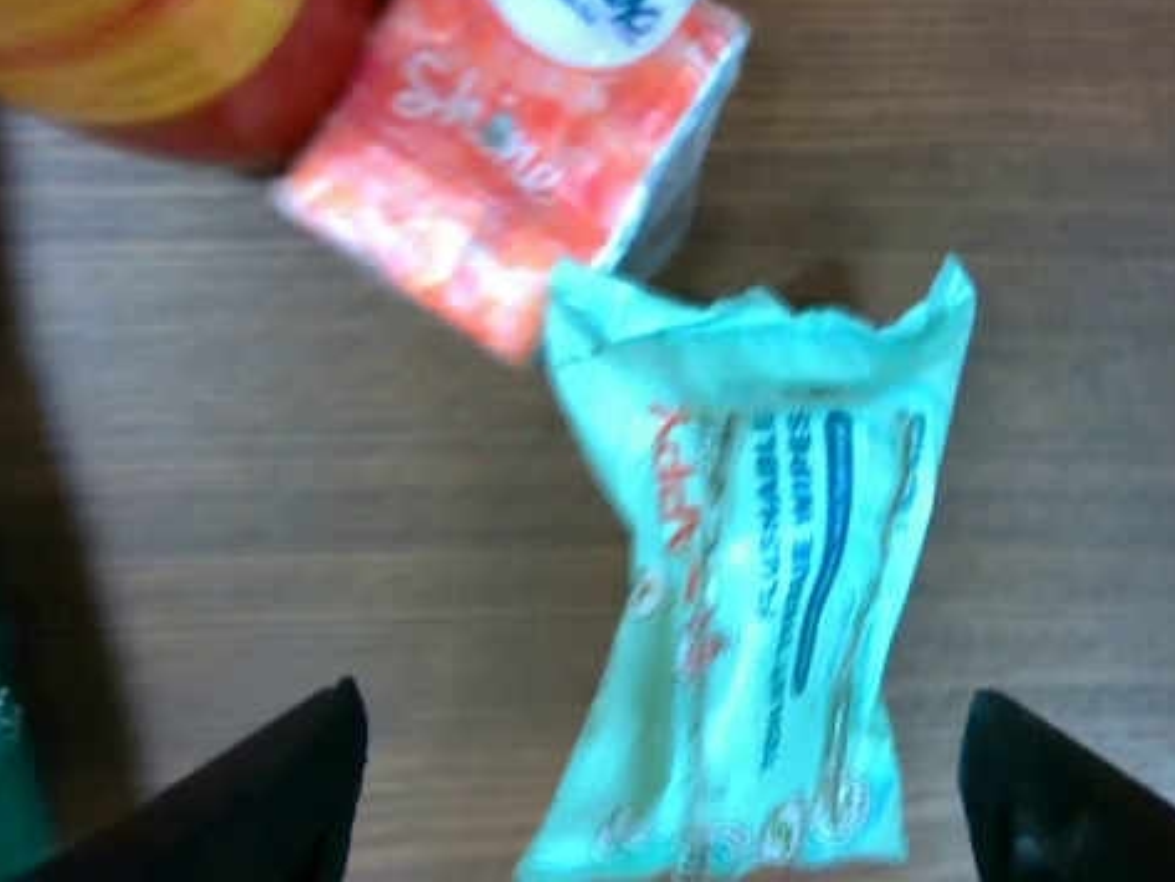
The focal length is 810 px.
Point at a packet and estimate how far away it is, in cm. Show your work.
Position in the image: (503, 160)
Edges: (376, 34), (685, 228)
Size in pixels = √((685 − 376)² + (228 − 34)²) = 365 px
Actual size ≈ 6.4 cm
Distance = focal length × actual size ÷ size in pixels = 810 × 6.4 ÷ 365 = 14.2 cm
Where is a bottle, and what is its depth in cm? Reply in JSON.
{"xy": [199, 73], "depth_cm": 11.0}
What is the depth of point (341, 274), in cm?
16.6
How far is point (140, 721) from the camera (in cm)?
17.4
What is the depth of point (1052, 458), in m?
0.183
